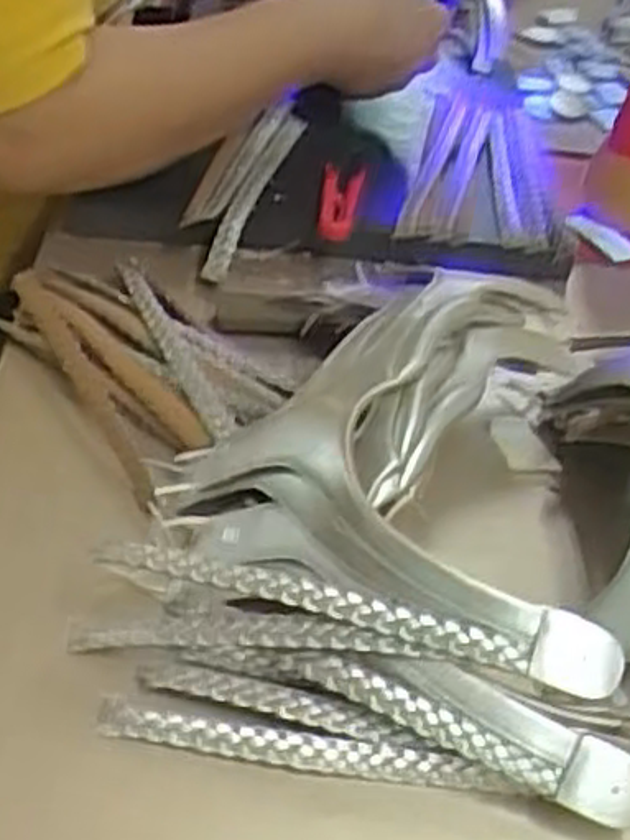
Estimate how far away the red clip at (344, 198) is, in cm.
66.1
